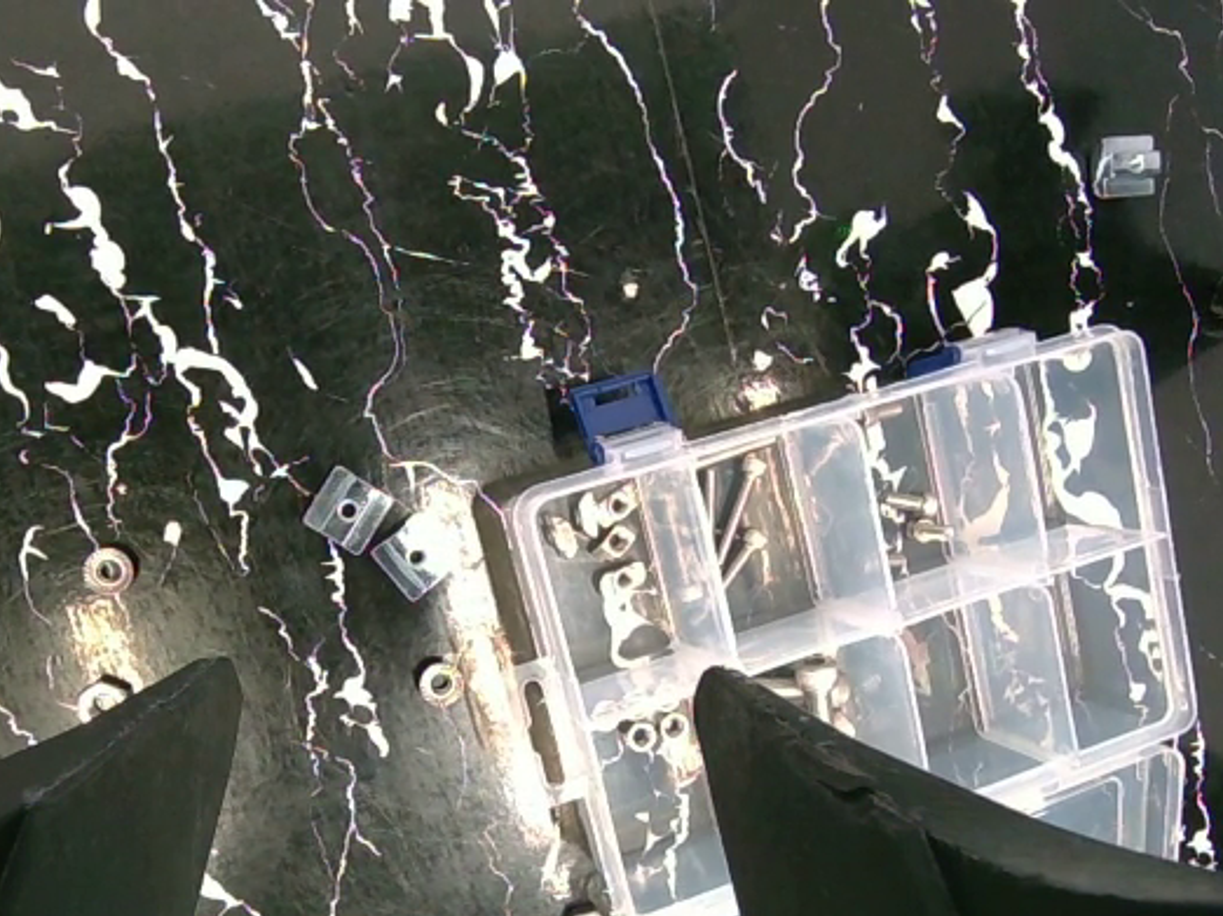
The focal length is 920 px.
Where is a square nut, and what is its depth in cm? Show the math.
Pixel: (1125, 165)
Edge pixels: (1095, 168), (1160, 168)
Apparent size = 1160 - 1095 = 65 px
Physical size: about 2.2 cm
Distance = focal length * physical size / apparent size = 920 * 2.2 / 65 = 31.1 cm
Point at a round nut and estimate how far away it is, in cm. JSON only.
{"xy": [436, 680], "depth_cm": 28.0}
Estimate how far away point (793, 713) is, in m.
0.12
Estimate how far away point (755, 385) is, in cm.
29.1
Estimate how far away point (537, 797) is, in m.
0.29
